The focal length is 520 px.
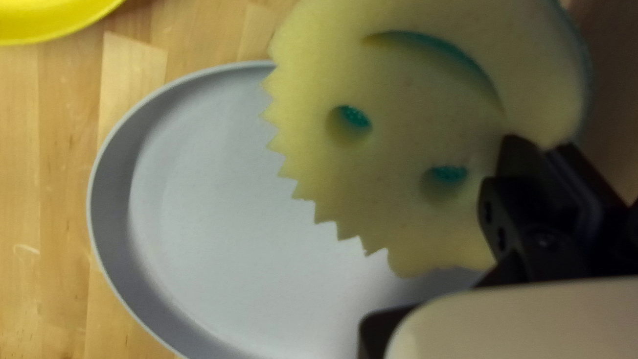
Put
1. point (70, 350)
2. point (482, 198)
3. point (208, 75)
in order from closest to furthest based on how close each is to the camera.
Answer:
point (482, 198) → point (208, 75) → point (70, 350)

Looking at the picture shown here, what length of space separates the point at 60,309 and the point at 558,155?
380mm

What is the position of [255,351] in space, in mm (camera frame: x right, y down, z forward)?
(-46, 125, 377)

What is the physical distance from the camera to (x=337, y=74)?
0.146m

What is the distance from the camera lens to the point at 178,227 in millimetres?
329

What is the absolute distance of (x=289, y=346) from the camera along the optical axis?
0.372 meters

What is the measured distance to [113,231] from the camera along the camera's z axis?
32.2 cm

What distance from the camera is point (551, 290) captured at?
0.255 feet

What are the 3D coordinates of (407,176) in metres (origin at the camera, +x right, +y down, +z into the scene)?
(0.027, -0.001, 0.159)

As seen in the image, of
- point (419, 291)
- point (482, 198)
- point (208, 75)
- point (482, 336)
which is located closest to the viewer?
point (482, 336)

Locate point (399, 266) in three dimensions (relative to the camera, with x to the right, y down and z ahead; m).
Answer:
(0.028, 0.030, 0.177)

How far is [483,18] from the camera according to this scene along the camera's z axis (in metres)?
0.131

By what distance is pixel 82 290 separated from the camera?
1.239 feet

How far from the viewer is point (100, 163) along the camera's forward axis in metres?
0.284

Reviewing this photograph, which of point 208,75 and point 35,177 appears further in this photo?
point 35,177

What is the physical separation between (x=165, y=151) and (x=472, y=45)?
207 mm

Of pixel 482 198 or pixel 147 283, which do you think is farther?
pixel 147 283

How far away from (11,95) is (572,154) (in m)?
0.295

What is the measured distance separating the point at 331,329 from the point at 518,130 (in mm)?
249

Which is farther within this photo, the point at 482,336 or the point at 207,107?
the point at 207,107

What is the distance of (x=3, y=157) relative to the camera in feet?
1.062

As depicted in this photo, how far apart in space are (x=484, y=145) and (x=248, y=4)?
15.2 centimetres

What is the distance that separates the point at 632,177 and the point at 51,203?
345 millimetres
